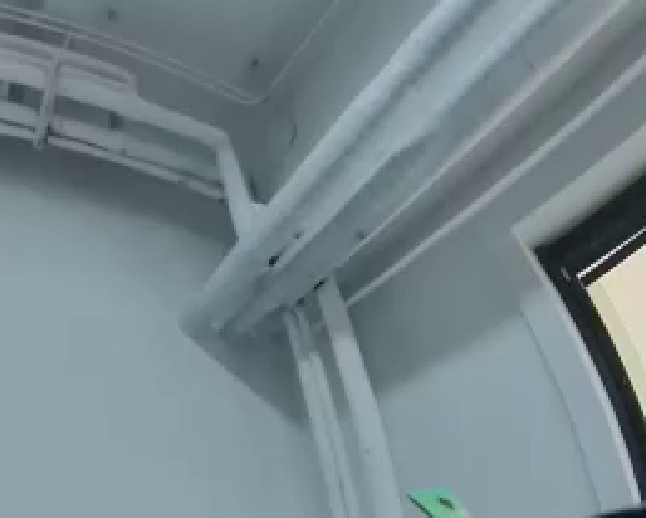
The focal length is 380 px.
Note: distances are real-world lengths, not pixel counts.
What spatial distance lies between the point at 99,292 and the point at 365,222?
973 mm

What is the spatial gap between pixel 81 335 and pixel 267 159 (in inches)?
45.87

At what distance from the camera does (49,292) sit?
1101mm

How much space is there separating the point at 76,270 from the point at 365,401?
1.14 m

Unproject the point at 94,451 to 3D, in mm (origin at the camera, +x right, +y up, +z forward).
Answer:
(-663, -564, 884)

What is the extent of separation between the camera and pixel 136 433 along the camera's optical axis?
40.12 inches

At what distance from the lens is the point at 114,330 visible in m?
1.20

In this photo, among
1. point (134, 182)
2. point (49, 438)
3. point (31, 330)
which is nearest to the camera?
point (49, 438)

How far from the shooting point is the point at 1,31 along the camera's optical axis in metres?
1.16

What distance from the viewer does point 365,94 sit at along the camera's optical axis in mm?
977

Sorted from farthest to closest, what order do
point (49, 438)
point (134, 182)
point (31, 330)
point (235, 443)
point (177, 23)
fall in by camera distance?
point (134, 182)
point (177, 23)
point (235, 443)
point (31, 330)
point (49, 438)

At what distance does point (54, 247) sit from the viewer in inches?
48.49

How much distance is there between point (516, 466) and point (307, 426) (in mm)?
882

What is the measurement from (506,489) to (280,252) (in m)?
1.02

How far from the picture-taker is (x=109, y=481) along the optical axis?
85.9 centimetres

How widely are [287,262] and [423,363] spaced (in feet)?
1.83

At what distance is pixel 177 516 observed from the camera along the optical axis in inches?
36.89

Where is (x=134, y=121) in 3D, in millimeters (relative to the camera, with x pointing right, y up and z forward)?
(-770, 637, 1530)

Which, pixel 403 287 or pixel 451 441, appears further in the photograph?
pixel 403 287

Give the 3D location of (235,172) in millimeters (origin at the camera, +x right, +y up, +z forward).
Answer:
(-321, 340, 1459)

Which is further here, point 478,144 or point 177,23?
point 177,23

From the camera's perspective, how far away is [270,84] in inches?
76.00
